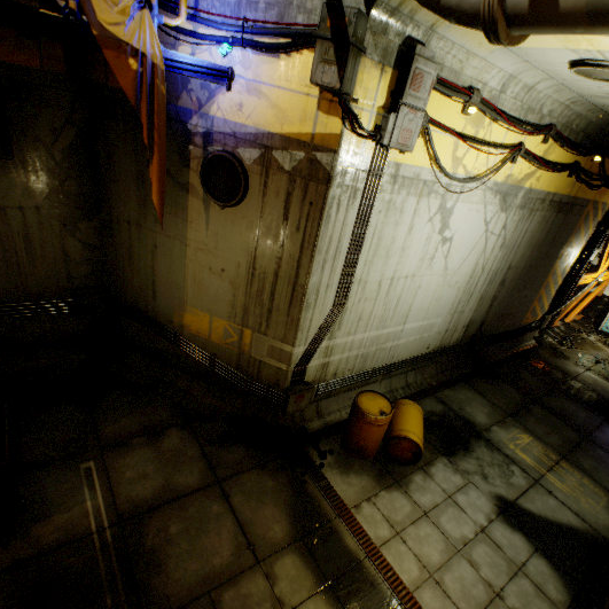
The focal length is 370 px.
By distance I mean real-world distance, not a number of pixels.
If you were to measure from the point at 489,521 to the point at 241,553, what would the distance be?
455cm

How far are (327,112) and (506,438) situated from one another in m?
8.26

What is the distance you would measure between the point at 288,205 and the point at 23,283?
5.17m

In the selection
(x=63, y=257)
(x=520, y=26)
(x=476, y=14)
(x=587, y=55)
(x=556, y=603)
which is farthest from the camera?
(x=63, y=257)

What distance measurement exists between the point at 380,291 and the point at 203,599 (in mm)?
5596

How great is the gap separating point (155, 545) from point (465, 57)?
331 inches

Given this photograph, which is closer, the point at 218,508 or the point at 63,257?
the point at 218,508

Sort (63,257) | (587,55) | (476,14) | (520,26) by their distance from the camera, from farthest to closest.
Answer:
(63,257) → (587,55) → (476,14) → (520,26)

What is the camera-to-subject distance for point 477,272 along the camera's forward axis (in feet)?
29.6

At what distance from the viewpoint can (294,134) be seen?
5303 mm

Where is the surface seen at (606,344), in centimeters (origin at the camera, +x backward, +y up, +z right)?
(-1511, -176, 1318)

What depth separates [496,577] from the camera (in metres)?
5.54

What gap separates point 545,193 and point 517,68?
4035 mm

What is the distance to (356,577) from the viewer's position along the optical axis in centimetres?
522

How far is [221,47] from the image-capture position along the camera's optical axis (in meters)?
5.26

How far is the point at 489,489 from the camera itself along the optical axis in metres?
7.10

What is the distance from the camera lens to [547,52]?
502 centimetres

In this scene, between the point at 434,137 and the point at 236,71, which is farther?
the point at 434,137

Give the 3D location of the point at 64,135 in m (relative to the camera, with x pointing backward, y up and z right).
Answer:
(-6.38, 2.71, -3.85)

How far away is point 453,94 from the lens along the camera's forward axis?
5680mm

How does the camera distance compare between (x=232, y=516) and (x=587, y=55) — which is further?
(x=232, y=516)

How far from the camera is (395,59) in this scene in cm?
495

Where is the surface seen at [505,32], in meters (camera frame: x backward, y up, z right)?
(-2.75, 2.00, 1.50)
